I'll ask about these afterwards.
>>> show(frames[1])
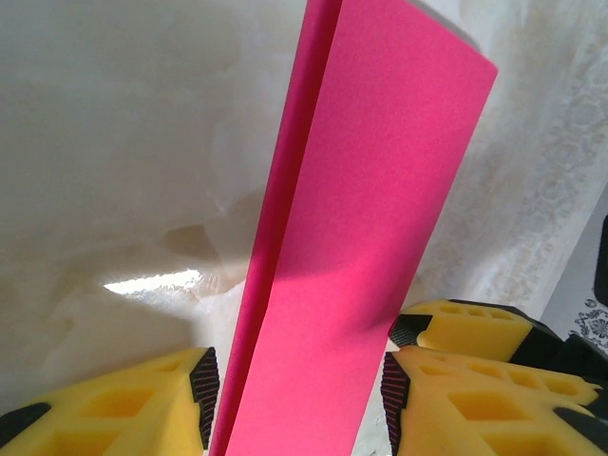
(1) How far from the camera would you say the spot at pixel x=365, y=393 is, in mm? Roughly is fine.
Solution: ~186 mm.
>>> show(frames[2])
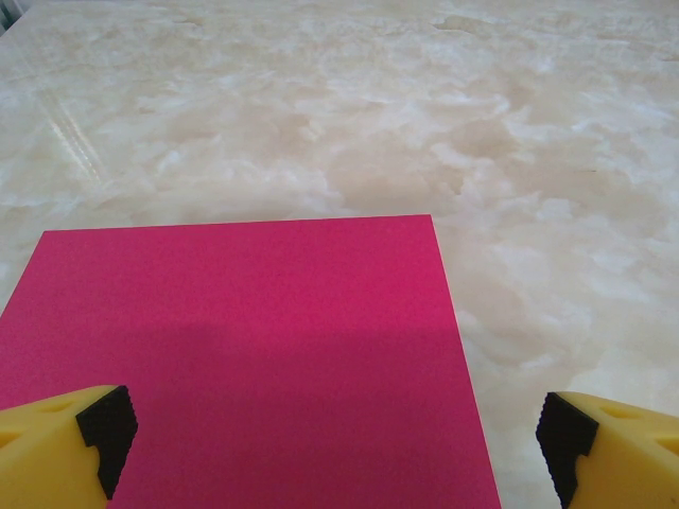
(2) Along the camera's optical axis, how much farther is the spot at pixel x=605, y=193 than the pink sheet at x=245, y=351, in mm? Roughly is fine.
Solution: ~48 mm.
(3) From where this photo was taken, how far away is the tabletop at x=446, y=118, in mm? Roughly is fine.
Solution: ~253 mm.
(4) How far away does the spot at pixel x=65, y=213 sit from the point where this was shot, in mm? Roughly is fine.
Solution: ~212 mm.
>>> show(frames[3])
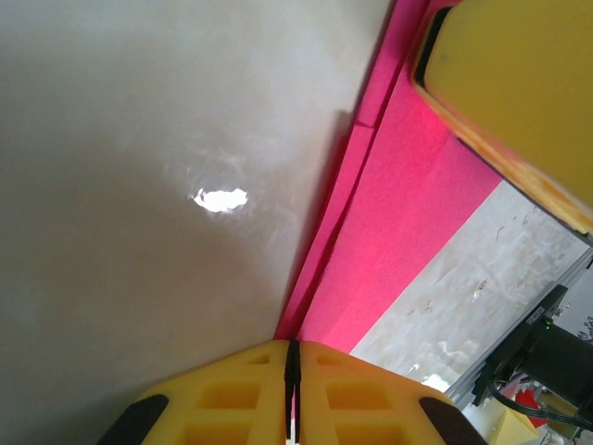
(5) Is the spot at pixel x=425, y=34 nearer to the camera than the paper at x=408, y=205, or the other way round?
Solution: The spot at pixel x=425, y=34.
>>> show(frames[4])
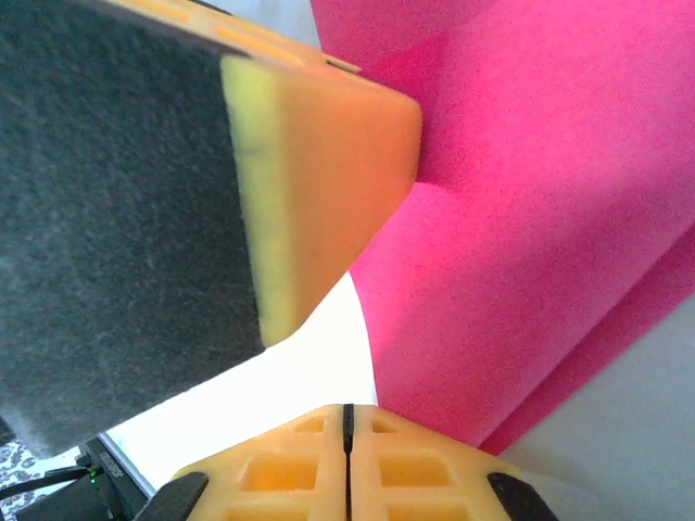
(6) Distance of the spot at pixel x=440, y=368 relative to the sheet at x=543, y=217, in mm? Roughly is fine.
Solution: ~36 mm.
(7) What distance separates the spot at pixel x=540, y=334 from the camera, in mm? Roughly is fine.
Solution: ~68 mm.
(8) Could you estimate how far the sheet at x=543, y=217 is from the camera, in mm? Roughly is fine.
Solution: ~63 mm.
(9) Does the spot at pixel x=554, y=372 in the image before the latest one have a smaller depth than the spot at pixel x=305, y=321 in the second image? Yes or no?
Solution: No.
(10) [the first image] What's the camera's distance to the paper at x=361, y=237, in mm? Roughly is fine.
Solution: ~127 mm.
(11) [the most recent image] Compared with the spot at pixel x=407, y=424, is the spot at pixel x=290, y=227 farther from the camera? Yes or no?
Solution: No.
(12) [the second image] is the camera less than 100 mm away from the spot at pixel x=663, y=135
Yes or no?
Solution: No.
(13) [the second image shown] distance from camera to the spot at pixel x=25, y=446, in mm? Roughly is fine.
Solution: ~66 mm.
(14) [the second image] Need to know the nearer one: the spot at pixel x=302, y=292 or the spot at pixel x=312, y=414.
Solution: The spot at pixel x=312, y=414.
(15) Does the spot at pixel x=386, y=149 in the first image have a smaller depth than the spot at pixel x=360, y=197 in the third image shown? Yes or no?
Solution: No.
